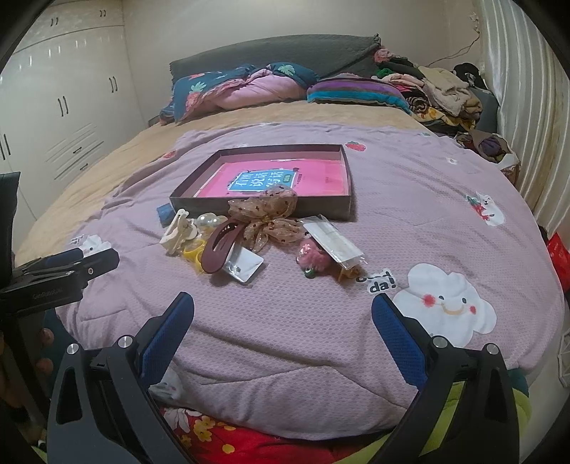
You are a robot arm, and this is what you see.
How far away from the viewer does the pink fuzzy clip located at column 314, row 258 sit? (in centimeters) Use a full sentence.
Answer: The camera is separated from the pink fuzzy clip located at column 314, row 258 by 23.8 cm.
How far is the sheer dotted bow located at column 270, row 217 from where the picture was taken? (in centimeters) Use a full sentence.
Answer: From the lens, the sheer dotted bow located at column 270, row 217 is about 29.0 cm away.
Distance of the maroon hair clip located at column 221, row 246 from the lens? (in centimeters) Use a full sentence.
Answer: Measured from the camera, the maroon hair clip located at column 221, row 246 is 25.4 cm away.
Depth check: is the surface at column 280, row 346 in front of the pink book located at column 285, row 178 from the camera's point of view?
Answer: Yes.
